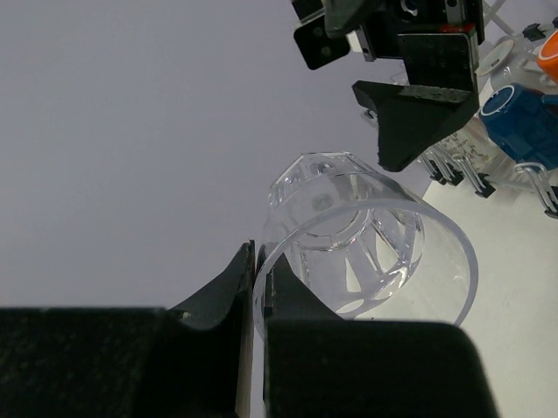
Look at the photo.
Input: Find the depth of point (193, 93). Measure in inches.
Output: 25.6
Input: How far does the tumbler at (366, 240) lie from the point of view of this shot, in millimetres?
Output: 174
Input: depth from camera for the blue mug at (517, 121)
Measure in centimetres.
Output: 42.8
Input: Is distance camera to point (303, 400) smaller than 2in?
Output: yes
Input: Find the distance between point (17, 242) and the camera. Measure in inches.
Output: 22.5
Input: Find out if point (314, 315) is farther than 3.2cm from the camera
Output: yes
